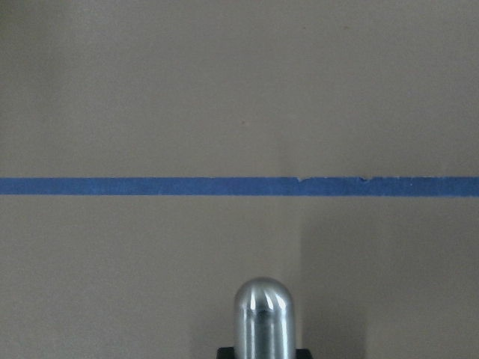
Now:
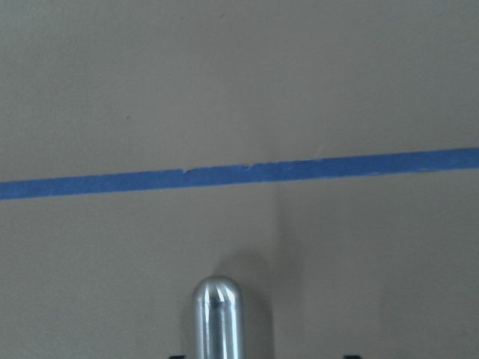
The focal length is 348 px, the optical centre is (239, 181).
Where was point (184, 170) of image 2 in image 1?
[299, 179]
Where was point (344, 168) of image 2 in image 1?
[469, 188]
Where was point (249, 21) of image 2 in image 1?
[378, 32]
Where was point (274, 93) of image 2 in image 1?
[399, 106]
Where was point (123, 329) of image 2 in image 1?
[224, 333]
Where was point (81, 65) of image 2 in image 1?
[200, 67]
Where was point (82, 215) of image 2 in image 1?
[191, 216]
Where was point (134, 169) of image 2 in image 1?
[247, 174]
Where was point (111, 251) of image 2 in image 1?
[217, 254]
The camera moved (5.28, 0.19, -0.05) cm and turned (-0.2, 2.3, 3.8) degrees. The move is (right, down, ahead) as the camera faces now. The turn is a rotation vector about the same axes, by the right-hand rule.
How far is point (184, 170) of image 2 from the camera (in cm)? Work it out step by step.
Same point in image 1: (299, 179)
Lens distortion: small
Without the rotation = (299, 179) rotated by (0.2, -2.3, -3.8) degrees = (284, 174)
Parallax in x = 284 - 184 = 100 px
Pixels from centre = 284 - 239 = 45 px
Depth = (focal length * move right - pixels from centre * move ahead) / parallax = (348 * 5.28 - 45 * (-0.05)) / 100 = (1837.44 - (-2.25)) / 100 = 1839.69 / 100 = 18.4 cm
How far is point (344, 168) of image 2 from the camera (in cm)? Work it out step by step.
Same point in image 1: (469, 188)
Lens distortion: small
Without the rotation = (469, 188) rotated by (0.2, -2.3, -3.8) degrees = (449, 172)
Parallax in x = 449 - 344 = 105 px
Pixels from centre = 449 - 239 = 210 px
Depth = (focal length * move right - pixels from centre * move ahead) / parallax = (348 * 5.28 - 210 * (-0.05)) / 105 = (1837.44 - (-10.5)) / 105 = 1847.94 / 105 = 17.6 cm
